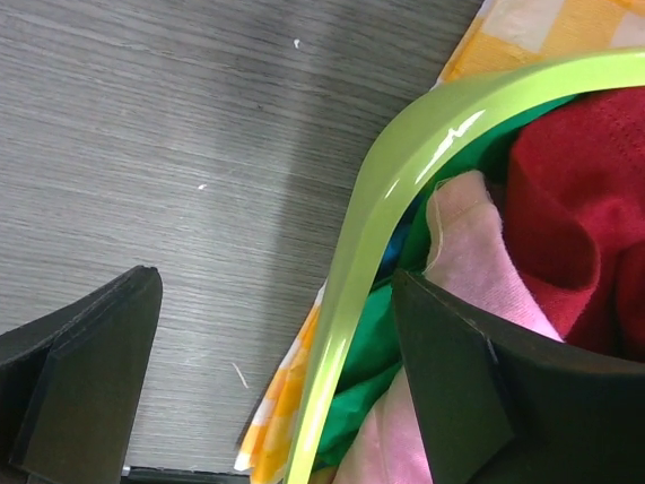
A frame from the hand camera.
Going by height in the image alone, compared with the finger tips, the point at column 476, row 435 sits lower.
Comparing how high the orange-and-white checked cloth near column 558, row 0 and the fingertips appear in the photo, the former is higher.
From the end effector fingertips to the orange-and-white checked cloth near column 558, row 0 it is 14.8 cm.
